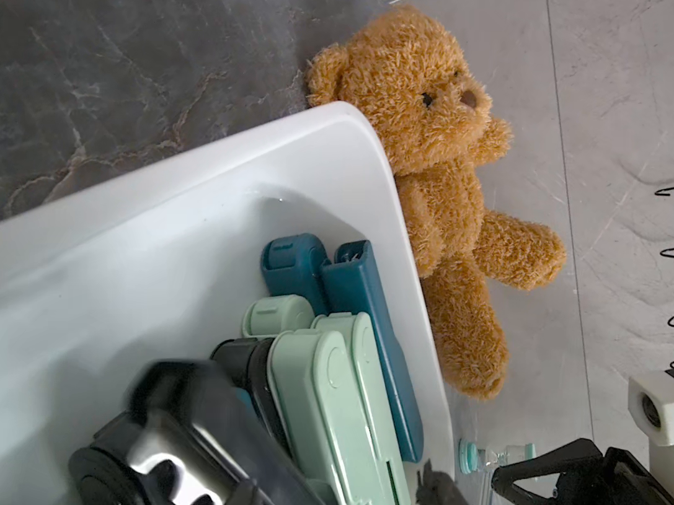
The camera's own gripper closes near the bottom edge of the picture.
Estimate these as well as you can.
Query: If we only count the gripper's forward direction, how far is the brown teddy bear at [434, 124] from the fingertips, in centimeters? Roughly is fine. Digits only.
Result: 25
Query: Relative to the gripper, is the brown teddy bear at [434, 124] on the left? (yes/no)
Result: no
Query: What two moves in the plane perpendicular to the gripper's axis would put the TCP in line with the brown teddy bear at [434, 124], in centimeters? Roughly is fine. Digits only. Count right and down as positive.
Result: [7, -4]
